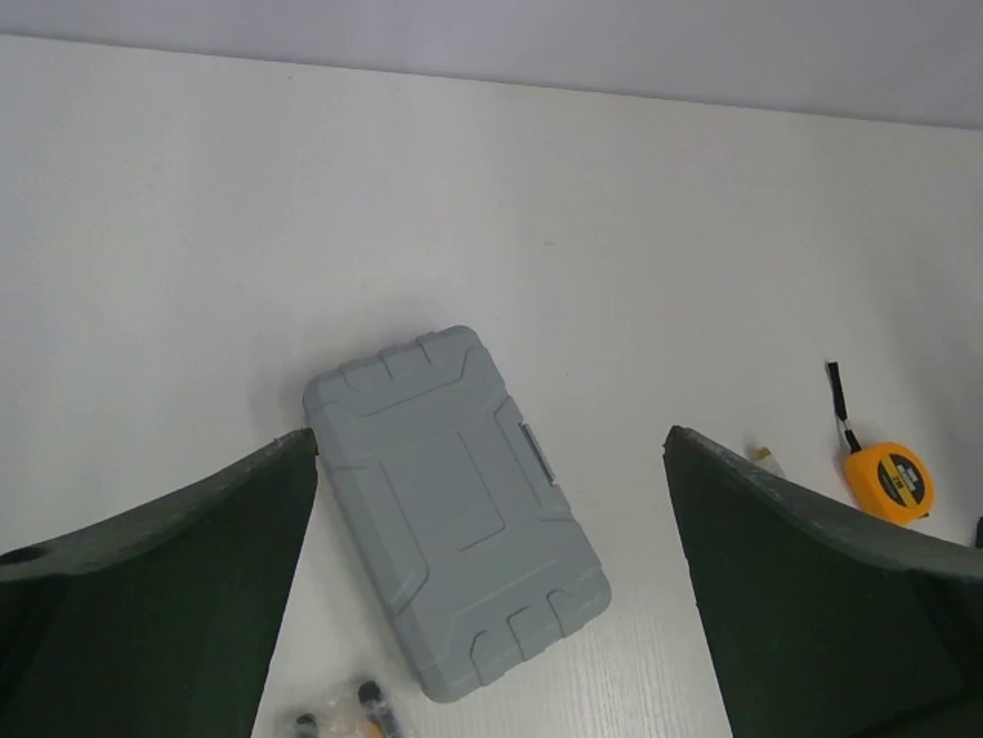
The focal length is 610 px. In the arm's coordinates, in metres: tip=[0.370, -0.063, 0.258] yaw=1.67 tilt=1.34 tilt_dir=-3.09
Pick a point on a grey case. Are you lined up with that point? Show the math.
Grey case: at (453, 508)
Spot straight below the gripper: (413, 560)
Offset right in the picture ~ 0.021 m
Offset up in the picture ~ 0.029 m
Picture right, in the arm's axes = (cos(yaw), sin(yaw)) = (cos(1.67), sin(1.67)) = (-0.099, 0.995)
Picture up, in the arm's axes = (-sin(yaw), cos(yaw)) = (-0.995, -0.099)
Move = offset right * picture right + offset up * picture up = 0.021 * (-0.099, 0.995) + 0.029 * (-0.995, -0.099) = (-0.031, 0.018) m
Goal = tip + move = (0.370, -0.063) + (-0.031, 0.018) = (0.339, -0.045) m
Length of the move = sqrt((-0.031)**2 + 0.018**2) = 0.036 m
Lined up (within 0.02 m)? 0.036 >= 0.02, so no
